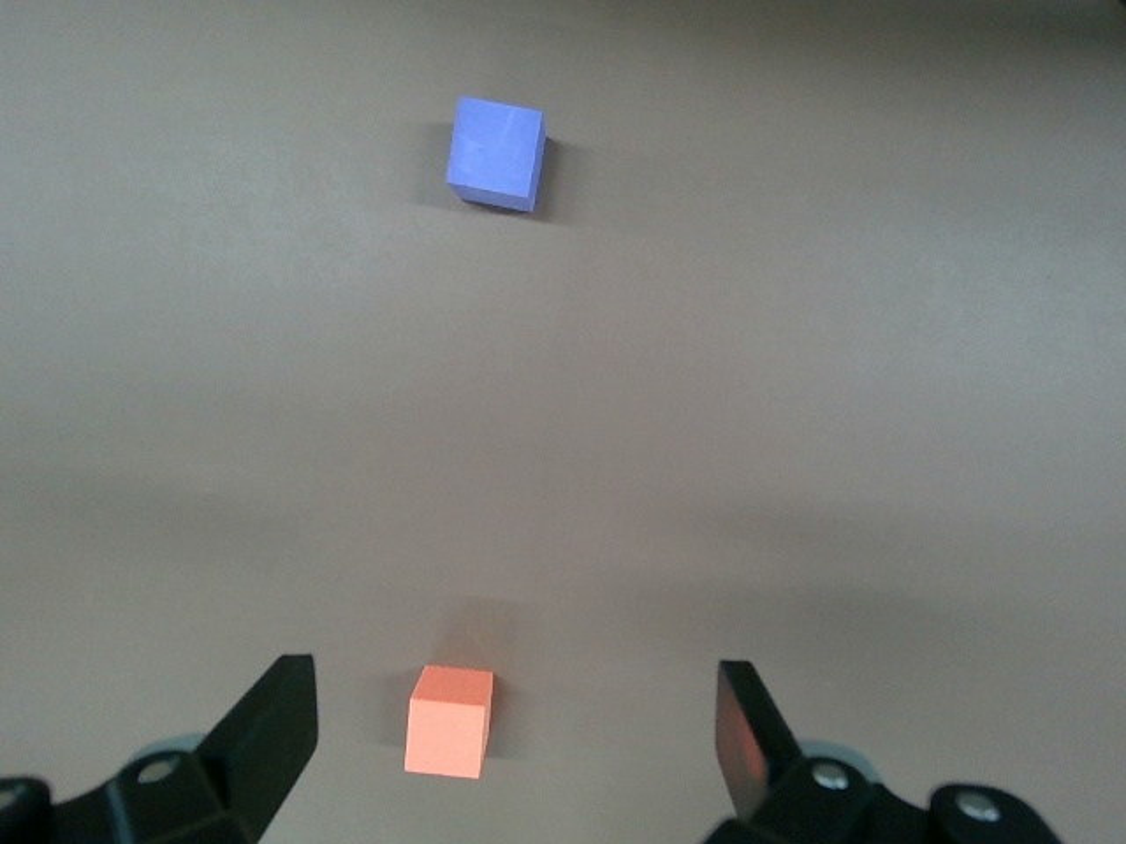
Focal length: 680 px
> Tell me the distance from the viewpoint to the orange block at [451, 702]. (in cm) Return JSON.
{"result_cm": 54.0}
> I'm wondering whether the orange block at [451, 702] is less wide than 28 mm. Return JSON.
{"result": false}
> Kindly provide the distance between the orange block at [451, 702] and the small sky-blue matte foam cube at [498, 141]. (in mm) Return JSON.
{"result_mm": 427}
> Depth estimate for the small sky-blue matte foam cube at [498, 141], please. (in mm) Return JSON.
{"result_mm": 473}
